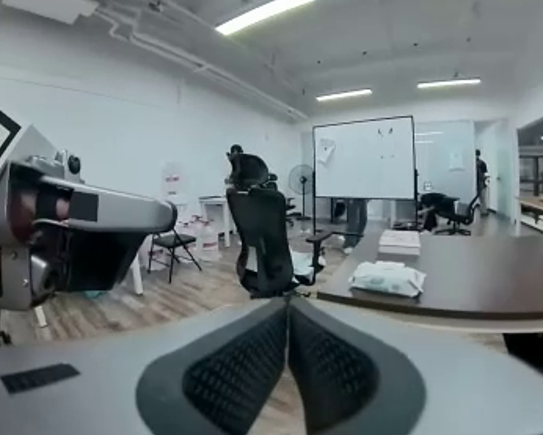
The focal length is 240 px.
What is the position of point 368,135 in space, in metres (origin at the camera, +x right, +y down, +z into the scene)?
(1.085, -0.903, 2.420)

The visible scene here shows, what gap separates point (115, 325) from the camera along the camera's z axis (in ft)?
5.321

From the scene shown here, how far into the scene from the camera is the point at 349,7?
269.1 cm

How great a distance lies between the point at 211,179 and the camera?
4018 millimetres

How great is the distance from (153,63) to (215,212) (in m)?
2.585

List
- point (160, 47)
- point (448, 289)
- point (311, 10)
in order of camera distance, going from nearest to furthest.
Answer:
point (448, 289)
point (160, 47)
point (311, 10)

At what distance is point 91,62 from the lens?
2156mm

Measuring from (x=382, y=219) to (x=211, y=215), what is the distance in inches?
151.37

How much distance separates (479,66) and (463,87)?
58.8 cm

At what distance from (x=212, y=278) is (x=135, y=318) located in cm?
96.2

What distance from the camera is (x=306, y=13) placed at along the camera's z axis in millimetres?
2937

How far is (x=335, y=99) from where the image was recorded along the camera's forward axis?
5.577 m

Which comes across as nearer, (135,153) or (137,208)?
(137,208)

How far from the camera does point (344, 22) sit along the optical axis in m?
3.121

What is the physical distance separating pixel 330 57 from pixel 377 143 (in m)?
3.322

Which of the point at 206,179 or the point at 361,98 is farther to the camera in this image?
the point at 361,98

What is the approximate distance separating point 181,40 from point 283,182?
397.6 centimetres

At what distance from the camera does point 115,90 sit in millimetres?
2491

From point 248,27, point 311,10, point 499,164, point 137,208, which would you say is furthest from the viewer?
point 499,164

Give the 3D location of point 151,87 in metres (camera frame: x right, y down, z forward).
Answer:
(-1.757, -1.804, 2.898)

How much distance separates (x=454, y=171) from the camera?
4305mm

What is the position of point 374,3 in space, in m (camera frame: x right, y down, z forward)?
(1.541, -3.218, 2.536)

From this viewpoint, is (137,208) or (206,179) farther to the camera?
(206,179)
